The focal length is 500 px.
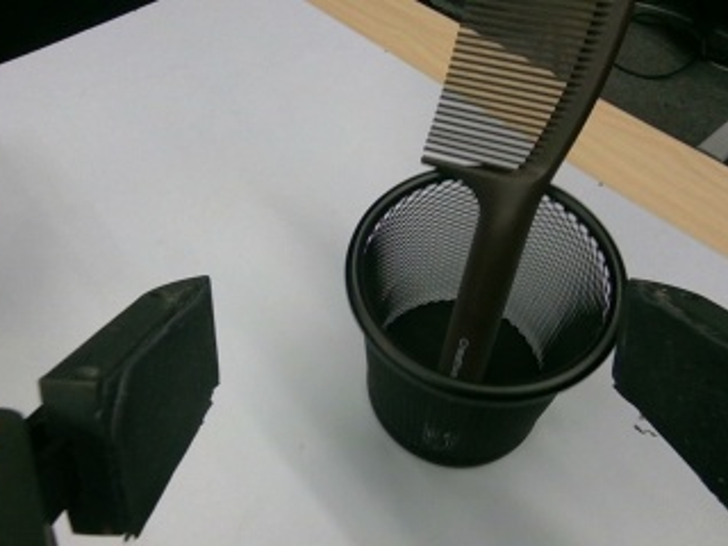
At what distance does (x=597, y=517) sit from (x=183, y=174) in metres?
0.299

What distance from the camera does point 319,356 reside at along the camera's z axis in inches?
9.82

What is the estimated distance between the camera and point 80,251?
295 millimetres

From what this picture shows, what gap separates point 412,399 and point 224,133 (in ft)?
0.825

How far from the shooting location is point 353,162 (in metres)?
0.325

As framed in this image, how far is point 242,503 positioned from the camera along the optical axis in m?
0.213

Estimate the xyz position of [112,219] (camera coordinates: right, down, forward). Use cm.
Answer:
(-15.5, -3.3, 30.7)

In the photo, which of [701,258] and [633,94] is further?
[633,94]

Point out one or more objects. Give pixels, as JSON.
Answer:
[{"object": "mesh cup", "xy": [453, 422]}]

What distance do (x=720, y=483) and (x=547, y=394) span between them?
6.5 cm

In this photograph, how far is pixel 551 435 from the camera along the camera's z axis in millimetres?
221

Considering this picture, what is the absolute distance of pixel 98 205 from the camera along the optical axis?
0.314m

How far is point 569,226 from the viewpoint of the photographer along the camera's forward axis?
17.3 cm

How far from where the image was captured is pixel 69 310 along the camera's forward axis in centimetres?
27.2

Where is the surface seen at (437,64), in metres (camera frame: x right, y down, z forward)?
(0.062, -0.173, 0.409)

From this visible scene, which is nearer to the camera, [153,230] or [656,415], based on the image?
[656,415]

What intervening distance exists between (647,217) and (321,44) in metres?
0.278

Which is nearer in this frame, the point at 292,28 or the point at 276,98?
the point at 276,98
